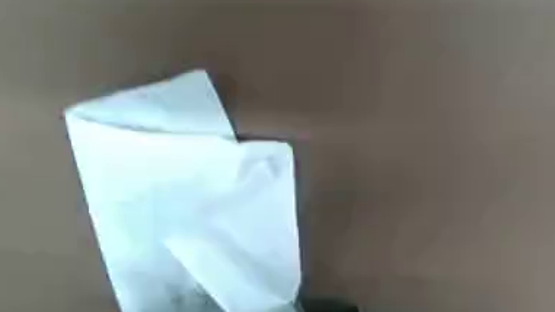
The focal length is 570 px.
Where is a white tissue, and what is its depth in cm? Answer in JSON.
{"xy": [190, 204], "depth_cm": 15.6}
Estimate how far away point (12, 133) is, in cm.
14.7
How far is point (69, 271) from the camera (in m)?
0.16
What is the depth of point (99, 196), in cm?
15.3
